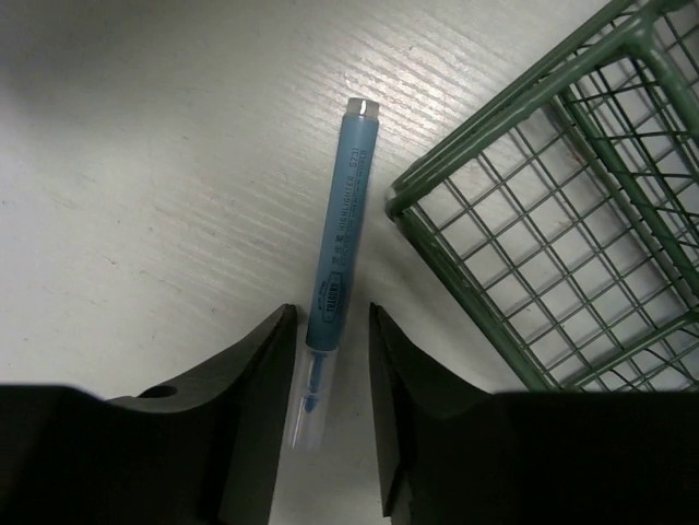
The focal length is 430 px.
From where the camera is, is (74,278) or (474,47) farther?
(74,278)

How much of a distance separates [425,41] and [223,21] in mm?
63

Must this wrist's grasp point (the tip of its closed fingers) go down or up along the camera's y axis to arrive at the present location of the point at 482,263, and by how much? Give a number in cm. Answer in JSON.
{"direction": "up", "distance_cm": 1.9}

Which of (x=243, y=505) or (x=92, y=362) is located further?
(x=92, y=362)

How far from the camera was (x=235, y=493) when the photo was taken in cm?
7.2

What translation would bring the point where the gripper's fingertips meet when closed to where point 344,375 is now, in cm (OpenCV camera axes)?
(0.4, 2.2, 0.6)

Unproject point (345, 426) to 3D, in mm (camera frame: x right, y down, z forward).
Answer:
(-2, 59, 160)

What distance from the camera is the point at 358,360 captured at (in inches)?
6.08

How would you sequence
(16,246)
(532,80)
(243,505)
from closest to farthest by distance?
(243,505)
(532,80)
(16,246)

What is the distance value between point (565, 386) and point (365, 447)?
7.6cm

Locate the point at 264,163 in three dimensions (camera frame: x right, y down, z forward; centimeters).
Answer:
(-2.8, -3.4, 14.0)

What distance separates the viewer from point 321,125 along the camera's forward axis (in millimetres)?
137

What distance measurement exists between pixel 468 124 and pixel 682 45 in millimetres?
65

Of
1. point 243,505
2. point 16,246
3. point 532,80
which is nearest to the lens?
point 243,505

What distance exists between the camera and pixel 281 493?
0.550 feet

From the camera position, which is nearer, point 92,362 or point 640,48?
point 640,48

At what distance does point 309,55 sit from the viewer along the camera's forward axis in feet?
0.43

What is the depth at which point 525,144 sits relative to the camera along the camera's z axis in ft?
0.44

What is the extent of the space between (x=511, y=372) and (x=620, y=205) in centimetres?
6.7

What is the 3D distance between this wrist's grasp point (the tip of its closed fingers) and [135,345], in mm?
73

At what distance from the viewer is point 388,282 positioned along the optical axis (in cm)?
14.8

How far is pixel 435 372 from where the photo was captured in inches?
3.50

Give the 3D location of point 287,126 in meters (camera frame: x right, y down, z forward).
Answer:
(-0.020, -0.046, 0.137)

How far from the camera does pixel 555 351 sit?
149 mm

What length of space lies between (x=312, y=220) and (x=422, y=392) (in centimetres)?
8.1

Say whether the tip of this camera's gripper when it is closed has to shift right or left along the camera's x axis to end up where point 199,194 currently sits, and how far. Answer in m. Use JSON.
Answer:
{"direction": "left", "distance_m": 0.044}

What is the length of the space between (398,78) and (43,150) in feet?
0.39
